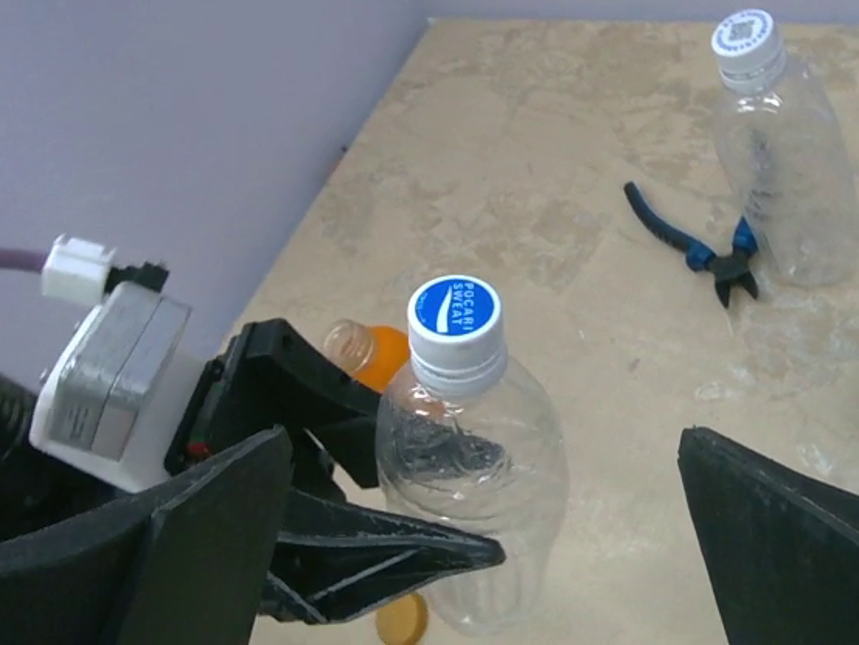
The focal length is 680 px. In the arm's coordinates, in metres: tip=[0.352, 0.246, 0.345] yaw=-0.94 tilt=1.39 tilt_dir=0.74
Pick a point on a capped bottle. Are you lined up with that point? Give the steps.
Capped bottle: at (477, 490)
Spot straight below the gripper: (779, 639)
Gap right in the picture ≈ -0.053 m
Gap up in the picture ≈ 0.025 m
Picture right, in the arm's axes = (cos(yaw), sin(yaw)) = (cos(-0.94), sin(-0.94)) = (0.590, -0.808)
Picture up, in the arm's axes = (-sin(yaw), cos(yaw)) = (0.808, 0.590)
Move = gap right · picture right + gap up · picture up = -0.053 · (0.590, -0.808) + 0.025 · (0.808, 0.590) = (-0.011, 0.058) m
New position = tip + move = (0.352, 0.246) + (-0.011, 0.058) = (0.341, 0.304) m
Length of the move = √((-0.011)² + 0.058²) = 0.059 m
Lined up (within 0.02 m)? 0.059 ≥ 0.02, so no
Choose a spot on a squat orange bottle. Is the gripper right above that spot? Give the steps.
Squat orange bottle: at (375, 353)
Spot straight below the gripper: (779, 639)
Gap right in the picture ≈ -0.227 m
Gap up in the picture ≈ 0.199 m
Picture right, in the arm's axes = (cos(yaw), sin(yaw)) = (cos(-0.94), sin(-0.94)) = (0.590, -0.808)
Picture up, in the arm's axes = (-sin(yaw), cos(yaw)) = (0.808, 0.590)
Move = gap right · picture right + gap up · picture up = -0.227 · (0.590, -0.808) + 0.199 · (0.808, 0.590) = (0.027, 0.301) m
New position = tip + move = (0.352, 0.246) + (0.027, 0.301) = (0.379, 0.547) m
Length of the move = √(0.027² + 0.301²) = 0.302 m
Lined up (within 0.02 m)? 0.302 ≥ 0.02, so no
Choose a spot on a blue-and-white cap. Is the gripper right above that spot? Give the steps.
Blue-and-white cap: at (457, 327)
Spot straight below the gripper: (779, 639)
Gap right in the picture ≈ -0.024 m
Gap up in the picture ≈ 0.052 m
Picture right, in the arm's axes = (cos(yaw), sin(yaw)) = (cos(-0.94), sin(-0.94)) = (0.590, -0.808)
Picture up, in the arm's axes = (-sin(yaw), cos(yaw)) = (0.808, 0.590)
Move = gap right · picture right + gap up · picture up = -0.024 · (0.590, -0.808) + 0.052 · (0.808, 0.590) = (0.028, 0.050) m
New position = tip + move = (0.352, 0.246) + (0.028, 0.050) = (0.380, 0.296) m
Length of the move = √(0.028² + 0.050²) = 0.057 m
Lined up (within 0.02 m)? 0.057 ≥ 0.02, so no
